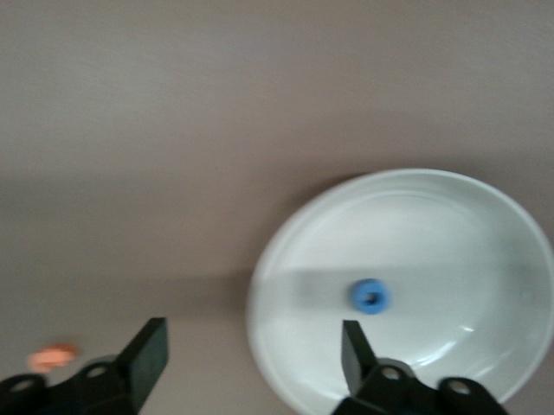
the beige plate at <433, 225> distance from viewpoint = 21.7 centimetres
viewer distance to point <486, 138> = 21.0 centimetres
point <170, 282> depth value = 24.1 centimetres
